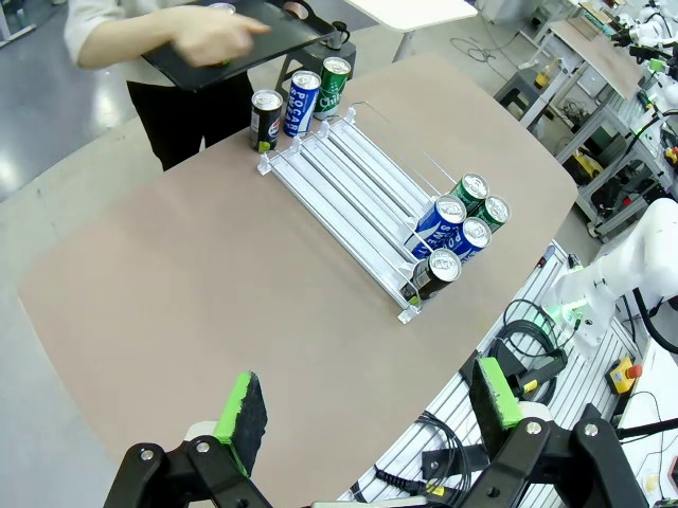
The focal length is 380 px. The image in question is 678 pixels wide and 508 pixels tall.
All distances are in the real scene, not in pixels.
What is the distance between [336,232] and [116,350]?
15.92 inches

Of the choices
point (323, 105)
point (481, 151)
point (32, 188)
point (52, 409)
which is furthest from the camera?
point (32, 188)

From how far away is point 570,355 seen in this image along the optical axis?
0.848 meters

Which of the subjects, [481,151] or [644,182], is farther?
[644,182]

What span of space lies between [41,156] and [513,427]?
213.9 cm

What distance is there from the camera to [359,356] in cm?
58.2

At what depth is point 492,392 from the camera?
10.9 centimetres

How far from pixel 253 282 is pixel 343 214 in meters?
0.200

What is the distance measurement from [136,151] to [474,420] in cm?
175.0

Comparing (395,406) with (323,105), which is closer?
(395,406)

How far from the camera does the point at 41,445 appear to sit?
3.277ft

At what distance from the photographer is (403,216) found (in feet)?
2.305

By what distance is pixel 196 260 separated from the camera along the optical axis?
1.897 feet

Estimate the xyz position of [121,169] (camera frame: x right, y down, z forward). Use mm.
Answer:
(-1001, -411, 1550)

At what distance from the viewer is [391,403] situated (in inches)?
22.11

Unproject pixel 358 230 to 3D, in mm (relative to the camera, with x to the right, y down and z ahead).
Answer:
(36, -49, 665)

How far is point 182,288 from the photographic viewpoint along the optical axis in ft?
1.822

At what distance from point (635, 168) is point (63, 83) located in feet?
12.306

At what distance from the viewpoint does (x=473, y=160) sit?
2.709 feet

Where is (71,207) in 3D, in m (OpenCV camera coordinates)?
(-1.182, -0.225, 1.408)

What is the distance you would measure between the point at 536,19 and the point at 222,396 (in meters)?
4.741

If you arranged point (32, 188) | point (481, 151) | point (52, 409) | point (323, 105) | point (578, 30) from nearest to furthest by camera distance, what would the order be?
1. point (323, 105)
2. point (481, 151)
3. point (52, 409)
4. point (32, 188)
5. point (578, 30)

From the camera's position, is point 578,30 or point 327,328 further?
point 578,30
